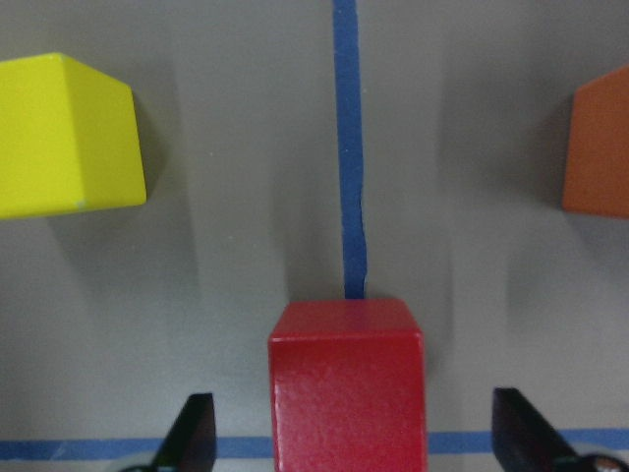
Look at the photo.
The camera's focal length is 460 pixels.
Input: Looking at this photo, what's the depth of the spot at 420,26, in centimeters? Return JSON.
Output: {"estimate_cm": 18.1}
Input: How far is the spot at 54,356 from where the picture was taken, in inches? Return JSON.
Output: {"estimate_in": 8.1}
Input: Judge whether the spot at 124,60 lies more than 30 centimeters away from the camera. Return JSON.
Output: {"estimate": false}
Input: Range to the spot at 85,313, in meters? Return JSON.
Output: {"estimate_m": 0.203}
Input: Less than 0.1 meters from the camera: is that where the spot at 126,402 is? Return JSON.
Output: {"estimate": false}
